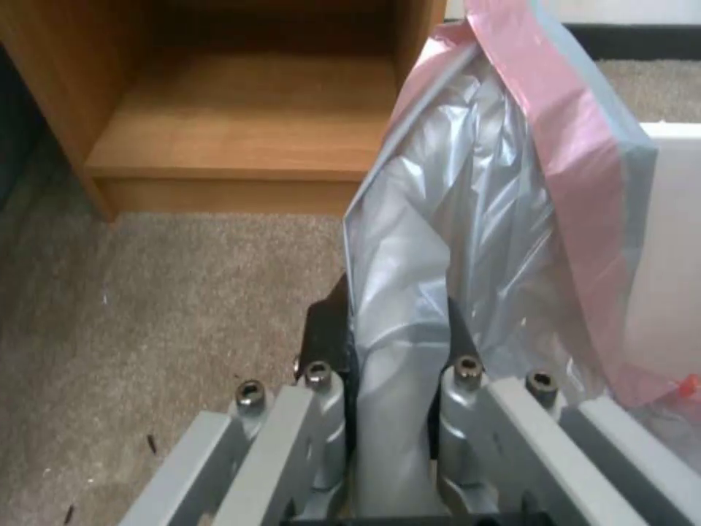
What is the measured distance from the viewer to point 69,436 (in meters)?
0.352

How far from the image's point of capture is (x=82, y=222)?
18.16 inches

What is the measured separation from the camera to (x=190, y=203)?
0.469m

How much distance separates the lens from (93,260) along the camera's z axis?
0.439 m

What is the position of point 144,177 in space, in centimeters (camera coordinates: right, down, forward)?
(-25.0, -8.2, 43.3)

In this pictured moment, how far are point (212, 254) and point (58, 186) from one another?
0.774 ft

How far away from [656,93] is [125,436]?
87.5cm

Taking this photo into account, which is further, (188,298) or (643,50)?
(643,50)

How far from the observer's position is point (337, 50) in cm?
54.2

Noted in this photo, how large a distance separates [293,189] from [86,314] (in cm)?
26.4

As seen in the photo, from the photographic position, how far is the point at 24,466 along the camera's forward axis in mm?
339

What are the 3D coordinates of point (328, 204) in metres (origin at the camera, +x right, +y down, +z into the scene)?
(-0.029, -0.062, 0.479)

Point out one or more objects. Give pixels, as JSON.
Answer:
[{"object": "bag", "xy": [475, 204]}]

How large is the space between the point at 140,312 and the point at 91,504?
15.1 cm

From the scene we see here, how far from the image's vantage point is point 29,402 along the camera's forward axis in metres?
0.365

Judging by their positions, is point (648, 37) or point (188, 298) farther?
point (648, 37)

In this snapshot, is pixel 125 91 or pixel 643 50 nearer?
pixel 125 91

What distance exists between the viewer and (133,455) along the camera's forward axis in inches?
13.64
